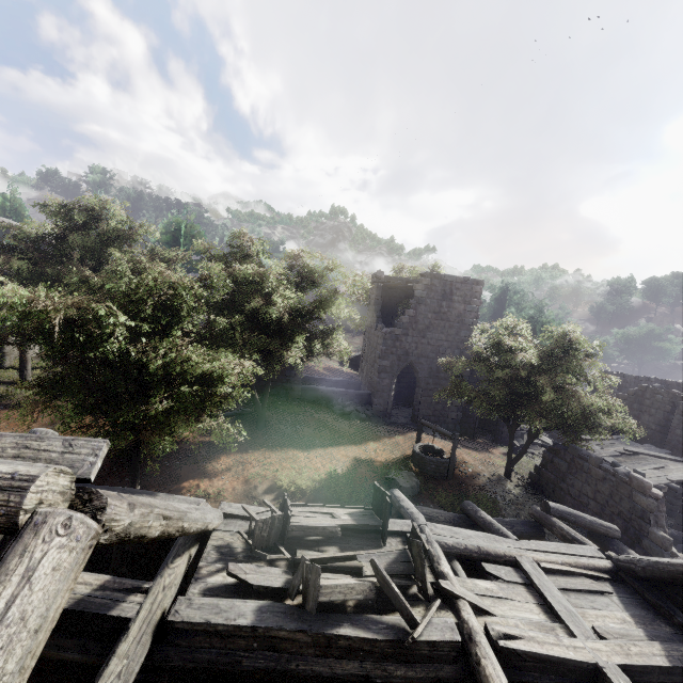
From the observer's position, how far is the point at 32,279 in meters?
14.2

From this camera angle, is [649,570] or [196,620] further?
[649,570]

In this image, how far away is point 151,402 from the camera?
894 centimetres

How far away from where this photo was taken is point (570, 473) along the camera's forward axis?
14.2m

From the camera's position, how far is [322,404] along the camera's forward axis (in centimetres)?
2164

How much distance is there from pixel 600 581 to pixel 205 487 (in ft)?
36.9

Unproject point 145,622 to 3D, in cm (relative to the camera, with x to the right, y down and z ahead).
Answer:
(-266, 382, 464)

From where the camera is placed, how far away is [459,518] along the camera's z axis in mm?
10133

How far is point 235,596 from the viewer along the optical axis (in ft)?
17.7

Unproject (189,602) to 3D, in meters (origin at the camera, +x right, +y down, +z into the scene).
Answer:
(-2.24, 3.84, 5.03)

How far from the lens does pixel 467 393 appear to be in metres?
15.1

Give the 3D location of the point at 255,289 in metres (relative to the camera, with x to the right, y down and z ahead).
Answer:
(-3.09, -1.86, 12.30)

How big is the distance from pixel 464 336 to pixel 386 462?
1052 centimetres

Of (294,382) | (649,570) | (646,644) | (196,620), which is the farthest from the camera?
(294,382)

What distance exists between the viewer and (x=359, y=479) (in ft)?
43.4

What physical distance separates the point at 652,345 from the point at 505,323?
80220 mm

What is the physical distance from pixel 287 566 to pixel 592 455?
12.8m

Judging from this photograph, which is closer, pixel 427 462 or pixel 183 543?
pixel 183 543

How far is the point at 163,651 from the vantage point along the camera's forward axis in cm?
475

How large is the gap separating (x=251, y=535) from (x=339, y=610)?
2.28 meters

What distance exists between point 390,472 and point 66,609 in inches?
433

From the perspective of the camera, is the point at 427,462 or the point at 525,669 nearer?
the point at 525,669

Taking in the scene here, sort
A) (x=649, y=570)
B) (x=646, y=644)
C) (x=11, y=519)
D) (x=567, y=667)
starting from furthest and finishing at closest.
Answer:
(x=649, y=570) → (x=646, y=644) → (x=567, y=667) → (x=11, y=519)
